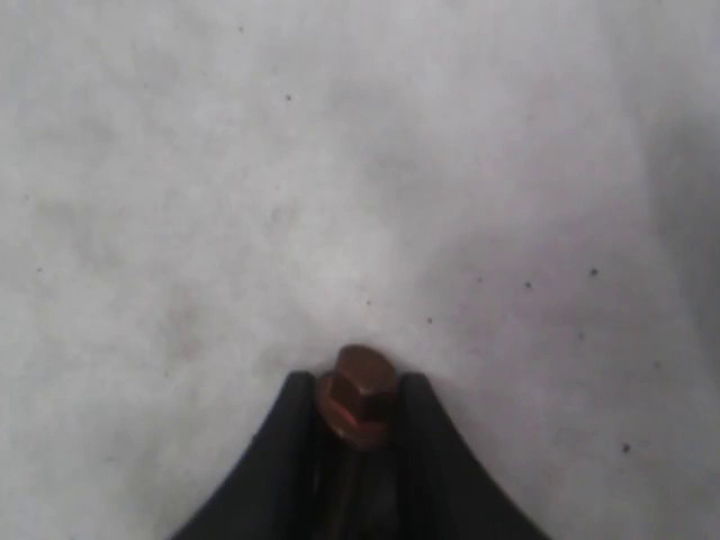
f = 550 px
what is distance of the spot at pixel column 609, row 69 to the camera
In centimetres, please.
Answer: about 10.3 centimetres
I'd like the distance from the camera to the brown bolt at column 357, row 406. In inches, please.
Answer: about 4.1 inches
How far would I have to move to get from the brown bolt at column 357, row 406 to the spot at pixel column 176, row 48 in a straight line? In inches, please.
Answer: about 3.1 inches
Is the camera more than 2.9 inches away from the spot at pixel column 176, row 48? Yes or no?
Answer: yes
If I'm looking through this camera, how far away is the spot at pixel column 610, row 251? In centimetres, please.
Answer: about 11.1 centimetres
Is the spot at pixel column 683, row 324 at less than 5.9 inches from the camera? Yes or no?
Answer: yes
